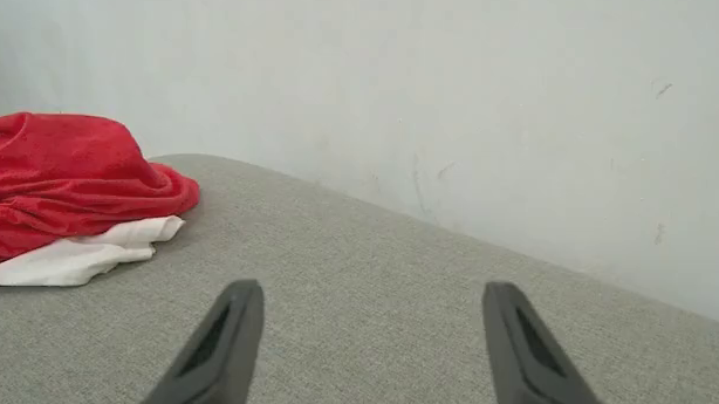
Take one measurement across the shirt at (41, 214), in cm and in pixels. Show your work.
Physical size ≈ 12.6 cm
Endpoints: (40, 286), (44, 113)
Size in the image = sqrt((44 - 40)^2 + (286 - 113)^2) = 173 px
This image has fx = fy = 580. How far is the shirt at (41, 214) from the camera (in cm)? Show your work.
Depth = focal length * physical size / size in the image = 580 * 12.6 / 173 = 42.2 cm
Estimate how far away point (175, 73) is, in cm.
87.2
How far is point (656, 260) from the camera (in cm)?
53.5
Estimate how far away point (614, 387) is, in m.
0.320
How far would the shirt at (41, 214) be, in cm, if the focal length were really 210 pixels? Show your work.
Depth = focal length * physical size / size in the image = 210 * 12.6 / 173 = 15.3 cm
